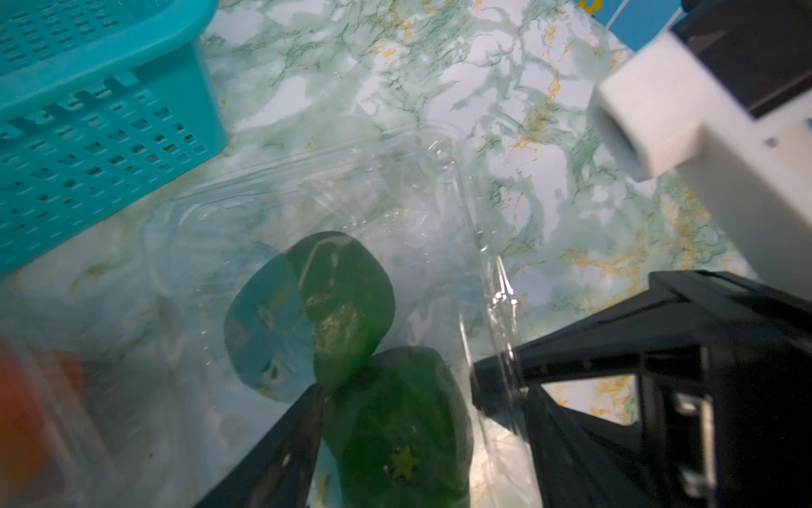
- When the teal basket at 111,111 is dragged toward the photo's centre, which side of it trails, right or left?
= left
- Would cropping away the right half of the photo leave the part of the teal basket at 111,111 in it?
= yes
